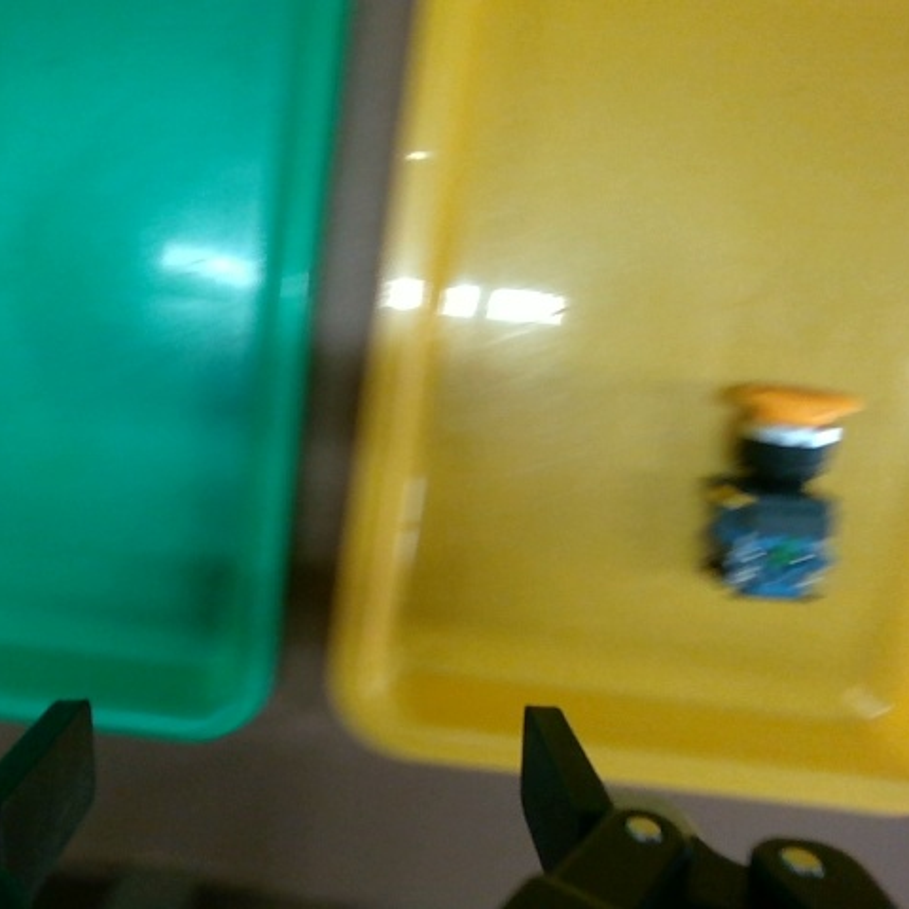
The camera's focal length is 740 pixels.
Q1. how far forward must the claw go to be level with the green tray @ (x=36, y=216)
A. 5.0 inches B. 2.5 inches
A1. A

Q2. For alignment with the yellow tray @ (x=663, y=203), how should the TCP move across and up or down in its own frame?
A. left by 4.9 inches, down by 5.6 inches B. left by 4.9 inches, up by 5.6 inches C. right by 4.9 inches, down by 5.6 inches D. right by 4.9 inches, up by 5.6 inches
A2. D

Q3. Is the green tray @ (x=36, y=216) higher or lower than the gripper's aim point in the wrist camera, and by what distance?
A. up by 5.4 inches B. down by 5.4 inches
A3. A

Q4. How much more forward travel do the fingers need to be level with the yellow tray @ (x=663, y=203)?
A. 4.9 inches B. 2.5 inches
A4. A

